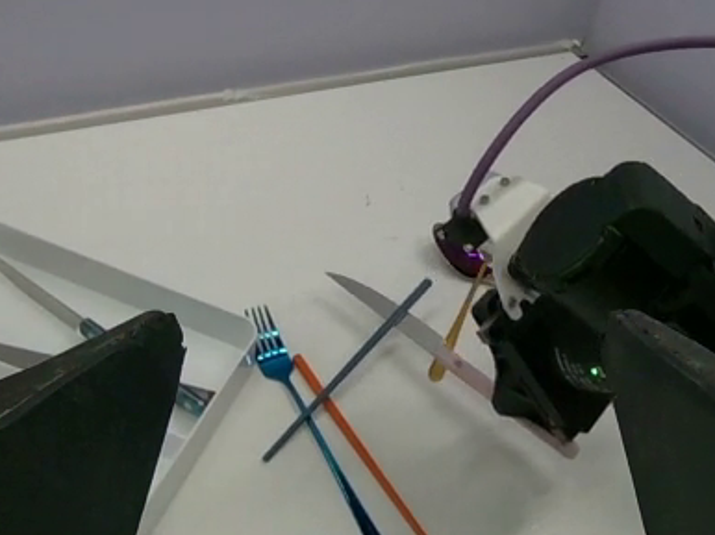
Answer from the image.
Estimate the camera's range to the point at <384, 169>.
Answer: Roughly 74.0 centimetres
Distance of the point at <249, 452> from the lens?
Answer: Roughly 49.3 centimetres
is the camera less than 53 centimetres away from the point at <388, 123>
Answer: No
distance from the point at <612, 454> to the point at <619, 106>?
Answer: Roughly 53.9 centimetres
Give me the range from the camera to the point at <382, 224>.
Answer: Roughly 67.7 centimetres
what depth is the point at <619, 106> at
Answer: Roughly 91.2 centimetres
